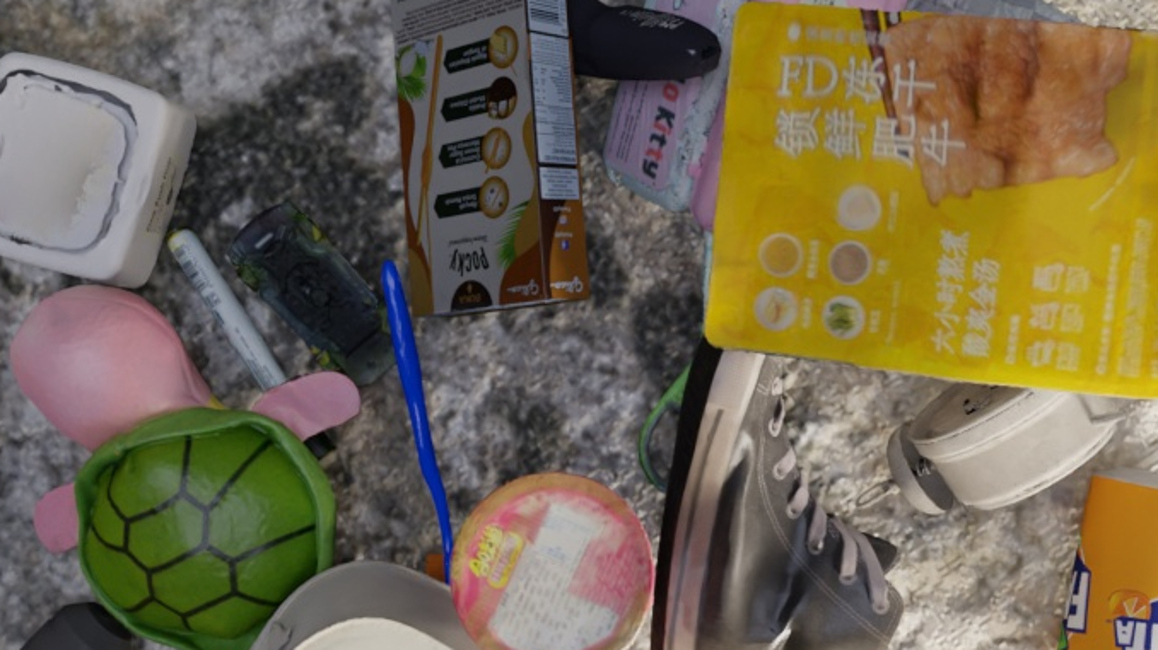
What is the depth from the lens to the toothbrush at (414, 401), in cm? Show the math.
Opposite edges: (385, 261), (448, 579)
True span parallel to the image plane ≈ 17.1 cm
Span in the image = √((448 - 385)² + (579 - 261)²) = 324 px
Focal length ≈ 1570 px
Depth = focal length · true span / span in the image = 1570 · 17.1 / 324 = 82.9 cm
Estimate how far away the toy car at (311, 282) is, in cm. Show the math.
Opposite edges: (247, 223), (391, 370)
True span parallel to the image plane ≈ 10.9 cm
Span in the image = √((391 - 247)² + (370 - 223)²) = 206 px
Depth = focal length · true span / span in the image = 1570 · 10.9 / 206 = 83.1 cm
